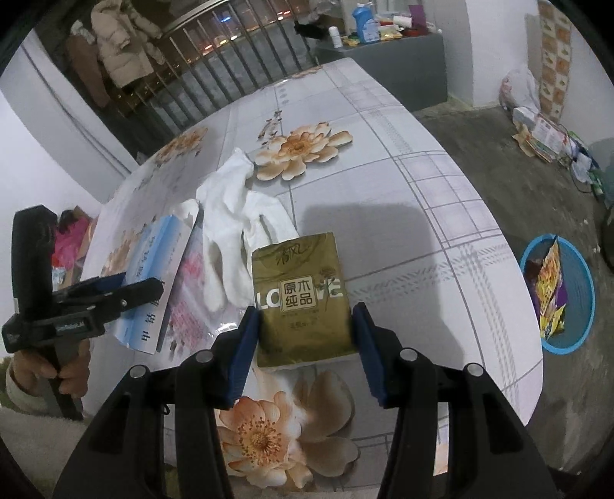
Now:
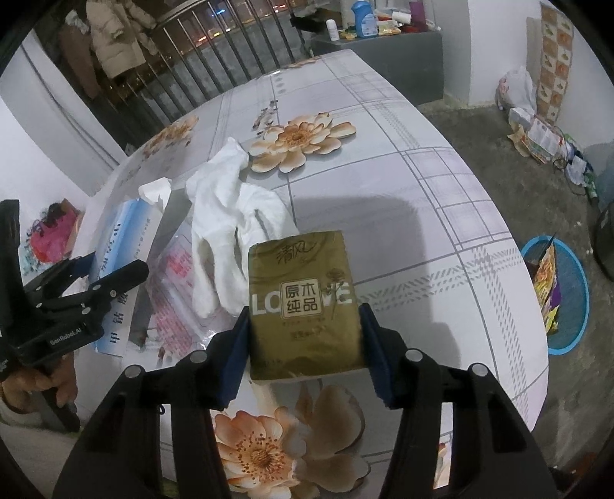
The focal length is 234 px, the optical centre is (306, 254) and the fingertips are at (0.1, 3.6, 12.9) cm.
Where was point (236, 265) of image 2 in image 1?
[242, 264]
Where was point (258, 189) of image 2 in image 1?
[263, 196]
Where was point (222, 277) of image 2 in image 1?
[229, 276]
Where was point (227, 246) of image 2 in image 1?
[234, 248]
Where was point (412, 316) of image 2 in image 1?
[400, 309]
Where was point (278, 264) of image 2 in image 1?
[277, 265]
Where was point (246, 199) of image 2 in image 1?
[252, 206]
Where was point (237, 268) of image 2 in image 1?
[243, 267]
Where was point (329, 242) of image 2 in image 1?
[321, 243]
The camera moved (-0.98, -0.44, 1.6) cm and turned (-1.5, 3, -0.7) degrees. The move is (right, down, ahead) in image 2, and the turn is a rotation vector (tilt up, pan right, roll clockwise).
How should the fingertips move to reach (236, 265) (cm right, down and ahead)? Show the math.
In image 1: (242, 264)
Lens distortion: small
With the camera's turn undone = (242, 264) rotated by (1.5, -3, 0.7) degrees = (229, 257)
Shift in y = 257 - 265 = -8 px, too small to triangulate
Depth by eye ≈ 14.9 cm
Right of the camera = (x - centre x) * depth / focal length = (236 - 306) * 14.9 / 234 = -4.5 cm
Down from the camera = (y - centre y) * depth / focal length = (265 - 254) * 14.9 / 234 = 0.7 cm
Offset = (right, down, depth) - fingertips = (-4.5, 0.7, 14.9) - (0.1, 3.6, 12.9) = (-4.6, -2.9, 2.0) cm
Would closing now pinch that exact spot? no
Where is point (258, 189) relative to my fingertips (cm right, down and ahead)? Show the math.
In image 1: (263, 196)
Lens distortion: small
With the camera's turn undone = (263, 196) rotated by (1.5, -3, 0.7) degrees = (251, 188)
Shift in x = 251 - 258 = -7 px, too small to triangulate
Depth by eye ≈ 19.4 cm
Right of the camera ≈ -4.1 cm
Down from the camera ≈ -5.6 cm
Offset = (right, down, depth) - fingertips = (-4.1, -5.6, 19.4) - (0.1, 3.6, 12.9) = (-4.2, -9.2, 6.5) cm
Would closing now pinch that exact spot? no
